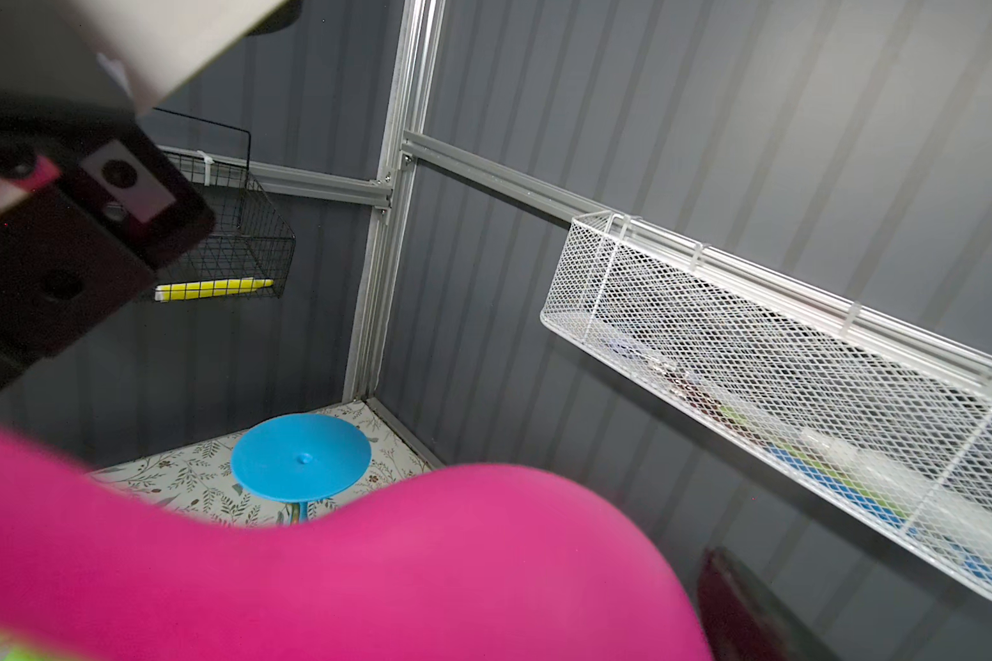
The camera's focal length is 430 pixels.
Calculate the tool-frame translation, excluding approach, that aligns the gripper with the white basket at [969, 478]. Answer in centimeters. right: 28.3 centimeters, then down: 11.3 centimeters
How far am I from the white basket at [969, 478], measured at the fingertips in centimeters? 33.3 centimeters
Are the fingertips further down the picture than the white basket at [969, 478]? yes
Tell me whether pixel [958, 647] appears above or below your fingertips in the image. below
